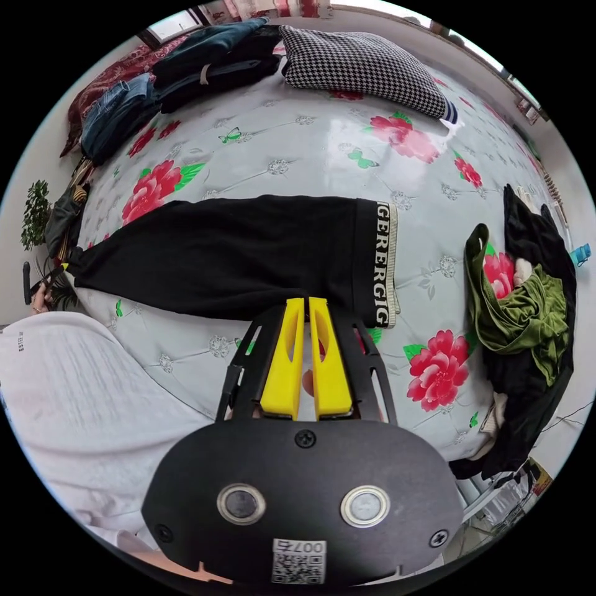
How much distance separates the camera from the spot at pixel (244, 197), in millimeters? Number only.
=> 226
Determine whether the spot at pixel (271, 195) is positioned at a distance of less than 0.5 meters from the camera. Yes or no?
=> yes
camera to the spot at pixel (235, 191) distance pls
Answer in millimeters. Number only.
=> 228
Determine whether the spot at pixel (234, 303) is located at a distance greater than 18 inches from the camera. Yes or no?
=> no
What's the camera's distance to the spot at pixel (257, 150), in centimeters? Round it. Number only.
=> 23
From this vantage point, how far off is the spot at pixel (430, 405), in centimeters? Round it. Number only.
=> 20
